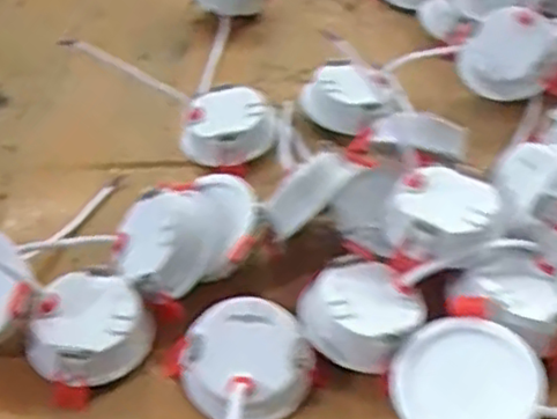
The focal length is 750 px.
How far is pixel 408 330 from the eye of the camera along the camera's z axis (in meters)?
0.426

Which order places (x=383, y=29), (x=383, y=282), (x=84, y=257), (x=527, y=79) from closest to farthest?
1. (x=383, y=282)
2. (x=84, y=257)
3. (x=527, y=79)
4. (x=383, y=29)

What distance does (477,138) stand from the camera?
58.4cm

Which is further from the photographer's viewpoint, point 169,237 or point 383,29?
point 383,29

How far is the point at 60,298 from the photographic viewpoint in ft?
1.438

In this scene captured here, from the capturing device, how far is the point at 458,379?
0.398 meters

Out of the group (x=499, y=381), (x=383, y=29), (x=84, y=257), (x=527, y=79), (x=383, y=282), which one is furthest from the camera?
(x=383, y=29)

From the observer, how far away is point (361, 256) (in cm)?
46.1

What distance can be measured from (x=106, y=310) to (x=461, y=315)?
200 millimetres

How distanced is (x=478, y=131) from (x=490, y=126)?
0.010 metres

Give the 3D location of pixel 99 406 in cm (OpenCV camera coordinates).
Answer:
(-10.1, 11.1, 42.2)

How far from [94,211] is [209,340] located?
15.7 cm

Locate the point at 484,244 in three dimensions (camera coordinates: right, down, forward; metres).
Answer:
(0.121, 0.021, 0.449)

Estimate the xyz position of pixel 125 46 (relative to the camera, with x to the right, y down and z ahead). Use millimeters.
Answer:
(-133, -141, 643)

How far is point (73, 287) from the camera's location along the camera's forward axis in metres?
0.445

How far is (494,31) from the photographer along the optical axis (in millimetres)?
577

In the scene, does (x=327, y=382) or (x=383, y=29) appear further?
(x=383, y=29)

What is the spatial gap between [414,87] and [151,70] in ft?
0.731

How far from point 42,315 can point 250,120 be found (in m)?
0.203

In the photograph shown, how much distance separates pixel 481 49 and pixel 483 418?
0.983 ft

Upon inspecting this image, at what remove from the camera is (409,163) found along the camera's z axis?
46.5 cm

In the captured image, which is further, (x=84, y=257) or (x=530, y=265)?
(x=84, y=257)

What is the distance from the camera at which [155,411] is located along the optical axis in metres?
0.418
